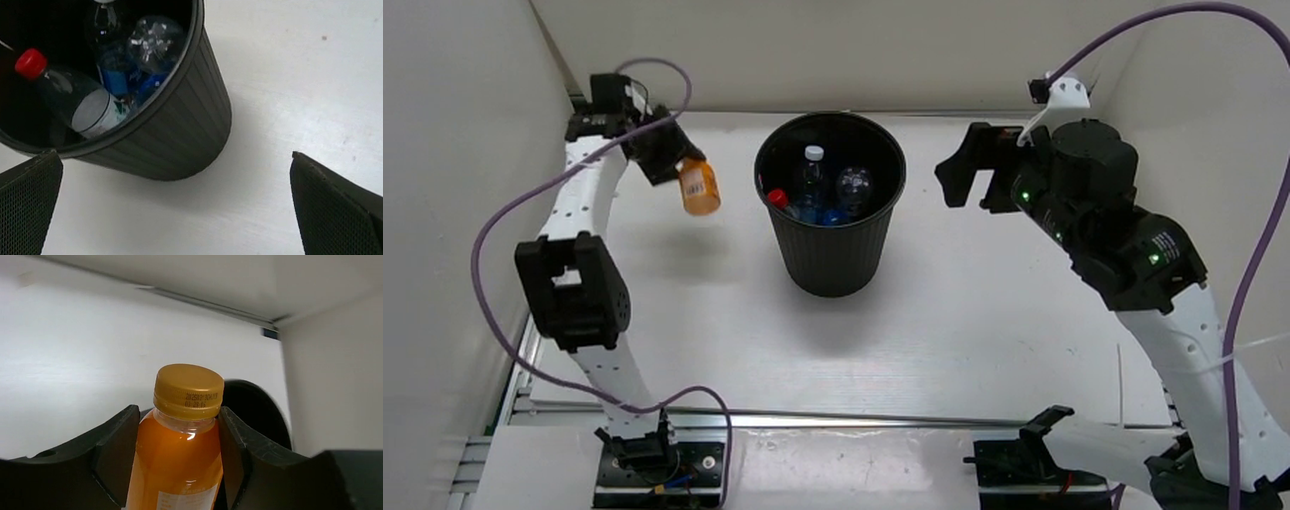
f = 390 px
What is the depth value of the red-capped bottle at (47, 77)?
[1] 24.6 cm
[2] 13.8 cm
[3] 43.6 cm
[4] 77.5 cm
[3] 43.6 cm

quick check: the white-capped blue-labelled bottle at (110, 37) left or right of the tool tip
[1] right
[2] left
[2] left

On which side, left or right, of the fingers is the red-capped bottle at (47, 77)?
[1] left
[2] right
[1] left

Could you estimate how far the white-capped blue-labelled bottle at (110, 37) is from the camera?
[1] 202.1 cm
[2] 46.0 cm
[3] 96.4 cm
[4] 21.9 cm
[2] 46.0 cm

